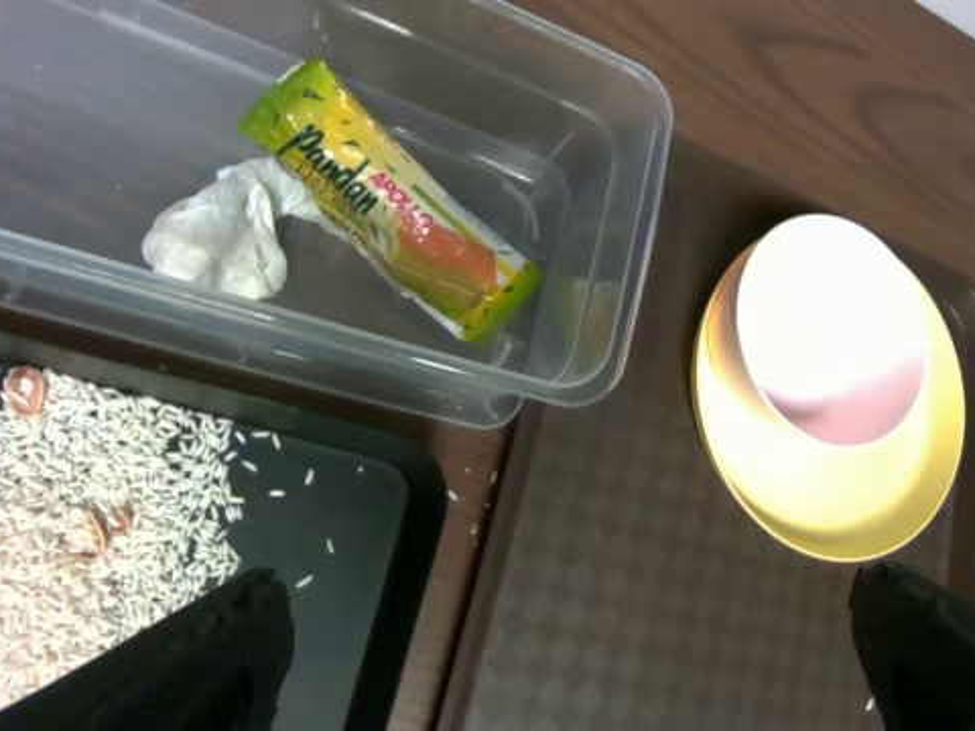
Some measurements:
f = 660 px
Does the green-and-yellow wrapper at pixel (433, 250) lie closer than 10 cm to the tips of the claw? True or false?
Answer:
False.
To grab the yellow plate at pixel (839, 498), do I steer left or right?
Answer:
Right.
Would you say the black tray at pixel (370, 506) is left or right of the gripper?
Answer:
Left.
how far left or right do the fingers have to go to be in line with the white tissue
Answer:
Left: 13 cm.
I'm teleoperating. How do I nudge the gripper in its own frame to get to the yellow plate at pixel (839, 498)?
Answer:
Right: 15 cm / down: 16 cm / forward: 23 cm.
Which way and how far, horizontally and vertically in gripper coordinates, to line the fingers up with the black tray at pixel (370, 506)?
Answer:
Left: 9 cm / down: 11 cm.
